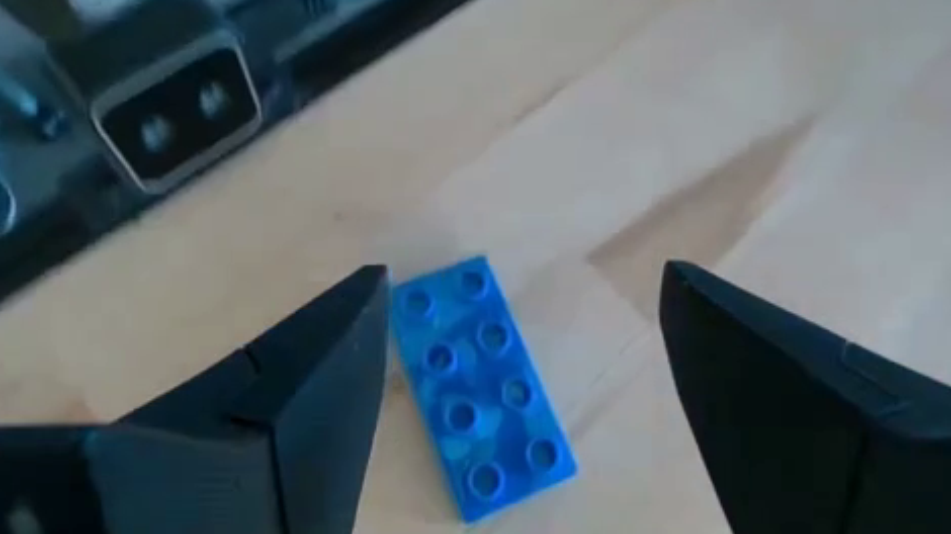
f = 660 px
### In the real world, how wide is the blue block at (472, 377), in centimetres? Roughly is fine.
3 cm.

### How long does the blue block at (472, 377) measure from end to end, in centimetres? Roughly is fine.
6 cm.

